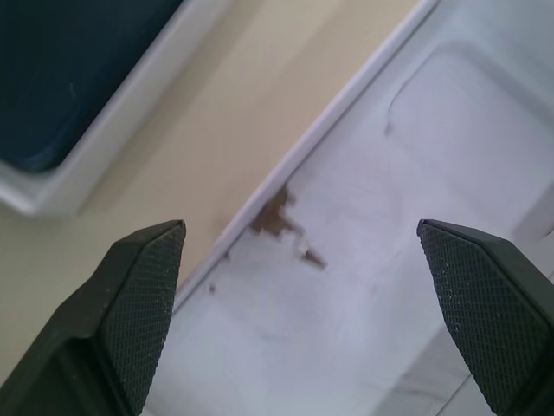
[request] How far away from the viewer does point <342, 210> sit? A rough figure will do.
[reply] It's roughly 0.14 metres from the lens.
[request] checking depth order, point <408, 396> or point <56, 121> nearer the camera?
[reply] I'd say point <56, 121>.
[request] Which is closest to the camera between point <422, 152> and point <121, 96>?
[reply] Point <121, 96>, it seems.
[request] How far off is point <408, 396> from point <311, 14>? A rough figure will do.
[reply] It comes to 0.16 metres.
[request] Would point <128, 241> be more than 0.034 metres from the camera in this shot?
[reply] yes
[request] Quick one: depth of point <311, 14>? A rough figure will do.
[reply] I'd say 0.14 metres.
[request] What's the distance between point <422, 152> and point <121, 96>? A rough figure will do.
[reply] About 0.12 metres.
[request] Estimate, in the real 3D scene, the distance from point <342, 210> to point <128, 241>. A rough figure will do.
[reply] It's about 0.09 metres.
